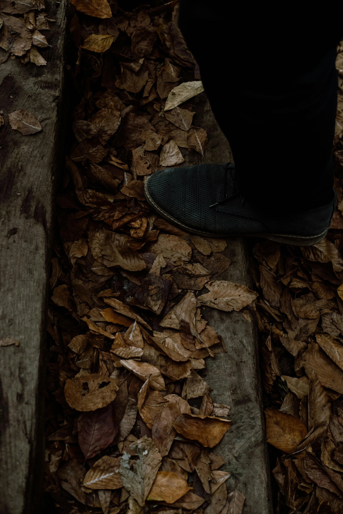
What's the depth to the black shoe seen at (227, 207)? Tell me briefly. Depth: 0.739 m.
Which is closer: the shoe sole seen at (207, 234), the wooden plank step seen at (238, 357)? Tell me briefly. The wooden plank step, it seems.
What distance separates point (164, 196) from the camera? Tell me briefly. I'd say 0.741 m.
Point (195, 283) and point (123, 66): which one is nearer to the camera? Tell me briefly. Point (195, 283) is the nearer one.
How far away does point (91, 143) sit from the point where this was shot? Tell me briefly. Somewhere near 0.795 m.
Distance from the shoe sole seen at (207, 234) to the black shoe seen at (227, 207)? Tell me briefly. I get 0.058 m.
